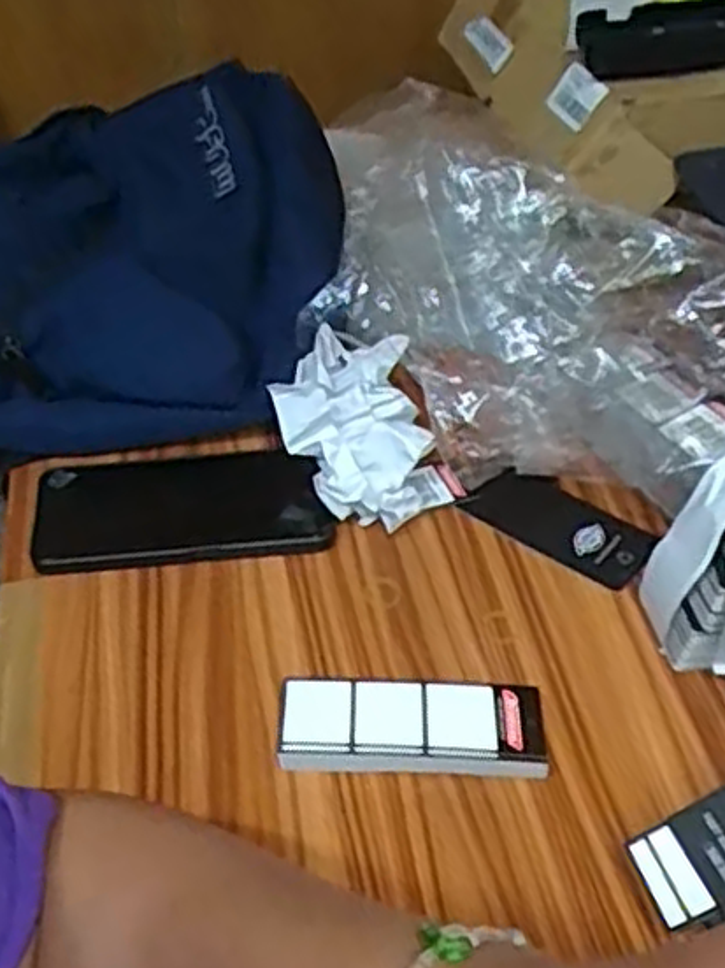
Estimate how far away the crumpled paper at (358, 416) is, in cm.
58.2
